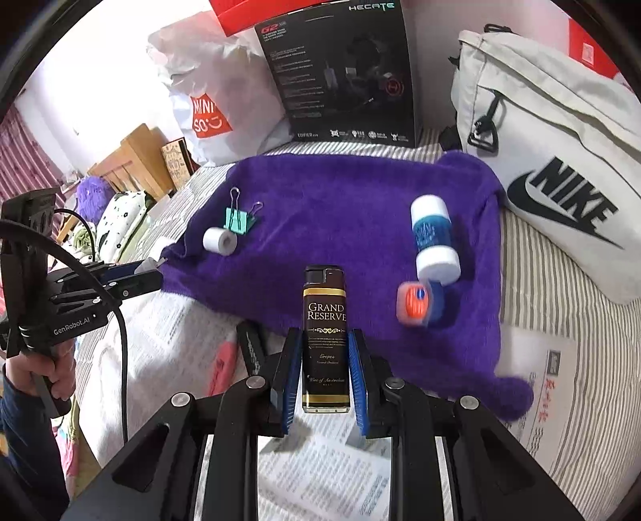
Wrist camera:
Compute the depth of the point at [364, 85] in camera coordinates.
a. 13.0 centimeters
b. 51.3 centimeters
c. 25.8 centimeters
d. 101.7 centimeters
c. 25.8 centimeters
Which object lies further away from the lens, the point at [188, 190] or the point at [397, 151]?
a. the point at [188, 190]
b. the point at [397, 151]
a. the point at [188, 190]
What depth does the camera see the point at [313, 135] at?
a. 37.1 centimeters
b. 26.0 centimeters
a. 37.1 centimeters
